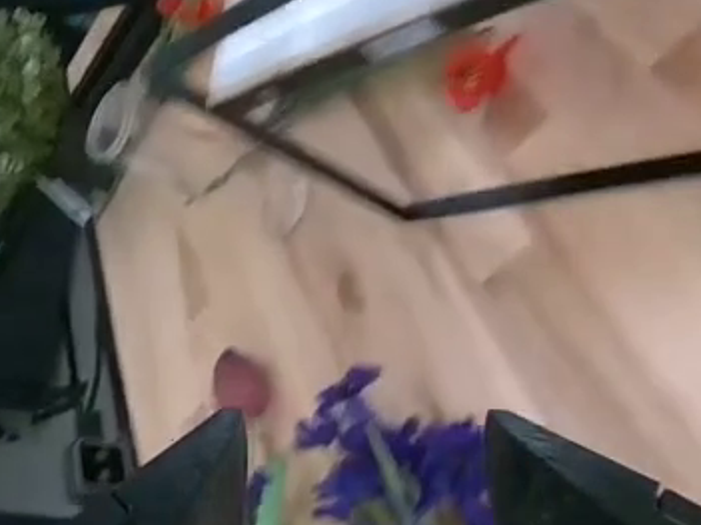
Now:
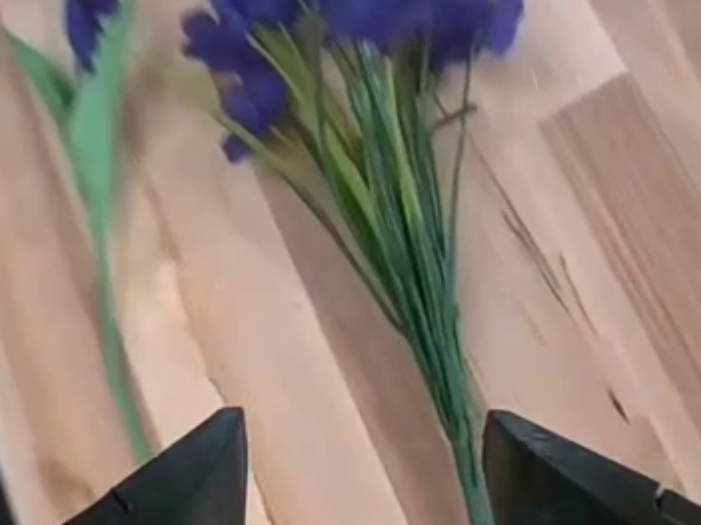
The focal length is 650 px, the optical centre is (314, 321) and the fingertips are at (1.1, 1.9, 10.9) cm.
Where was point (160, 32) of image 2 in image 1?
[303, 486]
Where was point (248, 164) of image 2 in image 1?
out of view
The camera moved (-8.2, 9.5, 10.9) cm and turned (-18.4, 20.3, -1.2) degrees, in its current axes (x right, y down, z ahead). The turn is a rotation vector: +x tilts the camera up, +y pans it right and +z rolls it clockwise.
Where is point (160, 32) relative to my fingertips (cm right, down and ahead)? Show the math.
Same point in image 1: (303, 486)
Lens distortion: small
Corrected for the turn = (303, 486) rotated by (18.4, -20.3, 1.2) degrees = (61, 273)
Parallax in y = 273 - 32 = 241 px
Pixels from centre = 273 - 321 = -48 px
Depth = (focal length * move down - pixels from centre * move ahead) / parallax = (650 * 9.5 - (-48) * 10.9) / 241 = (6175 - (-523.2)) / 241 = 6698.2 / 241 = 27.8 cm
Right of the camera = (x - centre x) * depth / focal length = (160 - 314) * 27.8 / 650 = -6.6 cm
Down from the camera = (y - centre y) * depth / focal length = (32 - 321) * 27.8 / 650 = -12.4 cm
From the fingertips = (right, down, depth) - fingertips = (-6.6, -12.4, 27.8) - (1.1, 1.9, 10.9) = (-7.7, -14.3, 16.9) cm
Is that point where the fingertips would close? no
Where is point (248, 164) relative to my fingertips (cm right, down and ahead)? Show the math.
Same point in image 1: out of view, so can't triangulate
Depth by eye: about 26.5 cm
Right of the camera = (x - centre x) * depth / focal length = (248 - 314) * 26.5 / 650 = -2.7 cm
Down from the camera = (y - centre y) * depth / focal length = (164 - 321) * 26.5 / 650 = -6.4 cm
From the fingertips = (right, down, depth) - fingertips = (-2.7, -6.4, 26.5) - (1.1, 1.9, 10.9) = (-3.8, -8.3, 15.6) cm
Is that point where the fingertips would close? no
